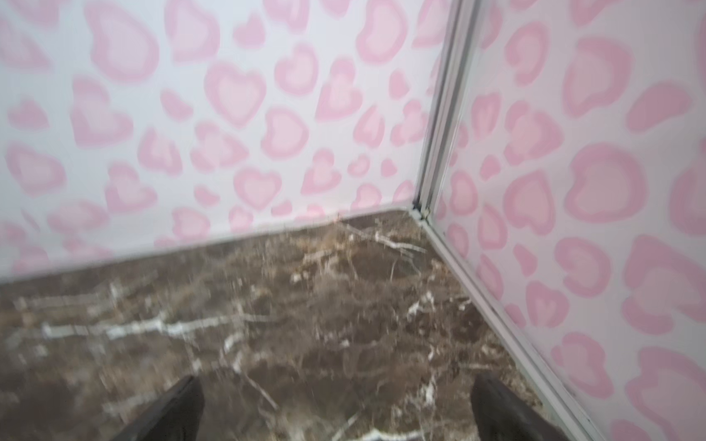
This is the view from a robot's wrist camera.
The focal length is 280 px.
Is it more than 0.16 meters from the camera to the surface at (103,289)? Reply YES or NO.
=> YES
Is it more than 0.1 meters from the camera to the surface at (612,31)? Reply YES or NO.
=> YES
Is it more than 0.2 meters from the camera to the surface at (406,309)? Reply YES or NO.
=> YES
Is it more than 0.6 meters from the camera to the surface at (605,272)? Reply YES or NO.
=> NO
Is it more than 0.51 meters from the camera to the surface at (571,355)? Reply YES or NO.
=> NO
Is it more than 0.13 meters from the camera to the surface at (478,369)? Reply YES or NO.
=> YES
